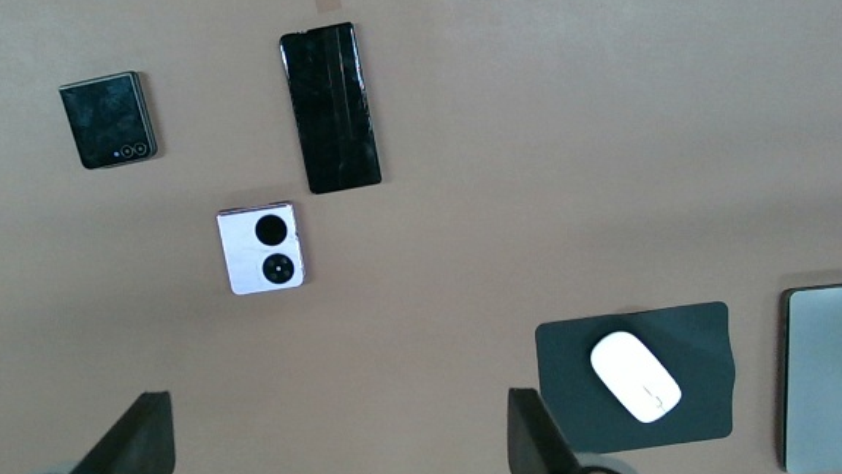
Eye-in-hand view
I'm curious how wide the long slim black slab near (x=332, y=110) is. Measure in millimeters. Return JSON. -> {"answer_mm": 72}
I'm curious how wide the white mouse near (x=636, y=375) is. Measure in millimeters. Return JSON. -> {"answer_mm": 58}
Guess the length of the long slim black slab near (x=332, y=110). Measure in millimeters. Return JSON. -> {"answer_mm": 156}
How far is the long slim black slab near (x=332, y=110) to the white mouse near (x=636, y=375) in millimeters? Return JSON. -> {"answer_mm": 414}
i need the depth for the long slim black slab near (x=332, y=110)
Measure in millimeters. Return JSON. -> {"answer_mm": 546}
